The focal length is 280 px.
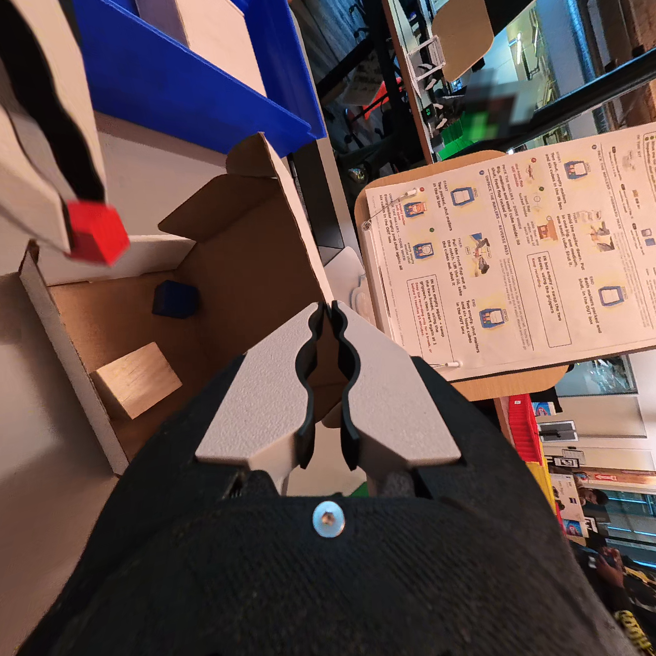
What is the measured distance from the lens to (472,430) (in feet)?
0.230

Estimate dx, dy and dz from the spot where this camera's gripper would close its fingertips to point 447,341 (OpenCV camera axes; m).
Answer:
(0.165, 0.034, 0.228)

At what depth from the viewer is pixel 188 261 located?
0.804 feet

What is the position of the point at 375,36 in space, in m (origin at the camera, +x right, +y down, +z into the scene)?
(0.275, -1.686, 1.590)

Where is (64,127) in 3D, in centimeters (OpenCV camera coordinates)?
(-10.4, -7.9, 10.9)

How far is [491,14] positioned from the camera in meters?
1.272

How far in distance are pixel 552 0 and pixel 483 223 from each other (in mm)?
8229

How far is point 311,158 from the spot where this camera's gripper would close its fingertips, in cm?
47.9

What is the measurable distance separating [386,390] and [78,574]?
0.073 meters

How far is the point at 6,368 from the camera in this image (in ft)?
0.555

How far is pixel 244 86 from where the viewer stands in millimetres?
247

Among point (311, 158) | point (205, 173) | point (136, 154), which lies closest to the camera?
point (136, 154)

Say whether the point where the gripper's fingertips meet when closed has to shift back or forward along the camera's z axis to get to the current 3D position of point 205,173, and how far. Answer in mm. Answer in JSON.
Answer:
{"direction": "forward", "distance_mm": 167}

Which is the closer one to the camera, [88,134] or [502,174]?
[88,134]

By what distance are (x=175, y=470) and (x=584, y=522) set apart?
264.7 cm

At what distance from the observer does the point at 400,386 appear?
83 mm

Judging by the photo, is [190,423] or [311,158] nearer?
[190,423]

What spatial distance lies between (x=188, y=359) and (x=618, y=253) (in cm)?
54.0

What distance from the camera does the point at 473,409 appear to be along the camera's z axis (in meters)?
0.076

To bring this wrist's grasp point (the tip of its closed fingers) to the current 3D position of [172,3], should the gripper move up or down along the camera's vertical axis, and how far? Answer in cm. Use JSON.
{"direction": "up", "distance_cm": 29.9}

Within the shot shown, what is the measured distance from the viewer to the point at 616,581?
146.9 cm

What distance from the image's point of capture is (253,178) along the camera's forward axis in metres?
0.163

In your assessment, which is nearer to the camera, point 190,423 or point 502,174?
point 190,423

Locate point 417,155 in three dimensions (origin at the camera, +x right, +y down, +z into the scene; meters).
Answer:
(0.531, -1.019, 1.630)

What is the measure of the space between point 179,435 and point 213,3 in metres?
0.461

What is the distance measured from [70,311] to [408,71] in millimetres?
1919

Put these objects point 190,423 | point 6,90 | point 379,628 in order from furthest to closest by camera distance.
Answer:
point 6,90
point 190,423
point 379,628
